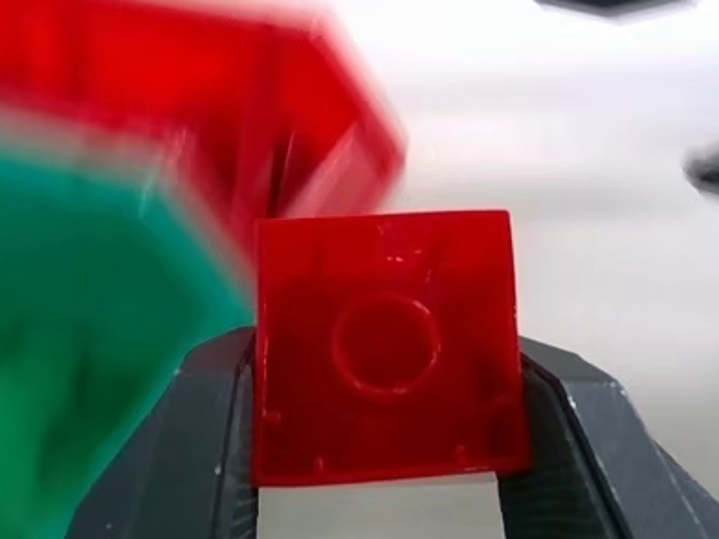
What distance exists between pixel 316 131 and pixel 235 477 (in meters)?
0.25

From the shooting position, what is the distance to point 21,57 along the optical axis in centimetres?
30.5

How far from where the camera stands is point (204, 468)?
66 mm

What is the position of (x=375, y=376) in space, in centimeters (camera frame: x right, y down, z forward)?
(0.2, 1.4, 9.2)

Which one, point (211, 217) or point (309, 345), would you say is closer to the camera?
point (309, 345)

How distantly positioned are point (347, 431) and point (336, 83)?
22.4 centimetres

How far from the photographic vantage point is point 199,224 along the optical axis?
189mm

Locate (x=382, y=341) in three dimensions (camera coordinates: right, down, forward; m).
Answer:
(0.003, 0.009, 0.093)

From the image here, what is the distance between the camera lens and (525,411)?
0.289 feet

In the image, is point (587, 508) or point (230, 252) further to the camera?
point (230, 252)

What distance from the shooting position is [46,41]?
0.31 metres

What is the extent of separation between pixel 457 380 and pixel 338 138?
0.22 meters

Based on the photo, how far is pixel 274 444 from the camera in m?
0.09

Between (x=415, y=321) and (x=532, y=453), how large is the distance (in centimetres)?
2.2

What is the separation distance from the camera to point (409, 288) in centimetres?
9.5

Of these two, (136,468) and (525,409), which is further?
(525,409)

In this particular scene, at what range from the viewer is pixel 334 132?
0.988ft

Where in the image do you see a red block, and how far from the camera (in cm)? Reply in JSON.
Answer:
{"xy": [384, 347], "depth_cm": 9.3}
